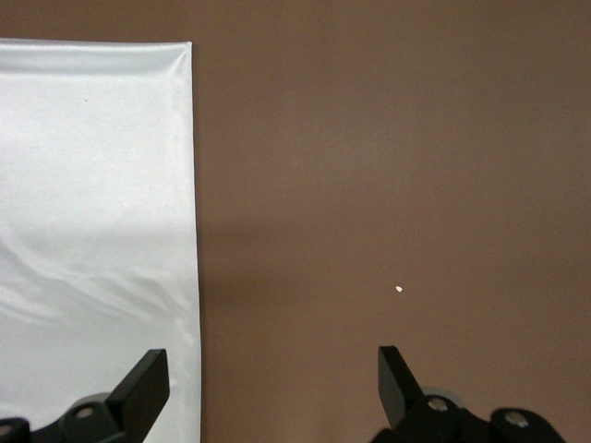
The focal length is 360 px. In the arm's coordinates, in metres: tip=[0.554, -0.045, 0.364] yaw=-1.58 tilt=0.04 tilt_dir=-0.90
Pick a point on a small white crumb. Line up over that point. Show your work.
Small white crumb: pixel (397, 288)
Where the gripper would land: (280, 240)
Offset right in the picture ≈ 0.177 m
Offset up in the picture ≈ -0.078 m
Picture right, in the arm's axes = (cos(yaw), sin(yaw)) = (cos(-1.58), sin(-1.58)) = (-0.009, -1.000)
Picture up, in the arm's axes = (-sin(yaw), cos(yaw)) = (1.000, -0.009)
Move = offset right × picture right + offset up × picture up = 0.177 × (-0.009, -1.000) + (-0.078) × (1.000, -0.009) = (-0.080, -0.176) m
New position = tip + move = (0.554, -0.045) + (-0.080, -0.176) = (0.474, -0.221) m
Length of the move = √((-0.080)² + (-0.176)²) = 0.193 m
Lined up before moving (within 0.02 m)? 0.193 ≥ 0.02, so no
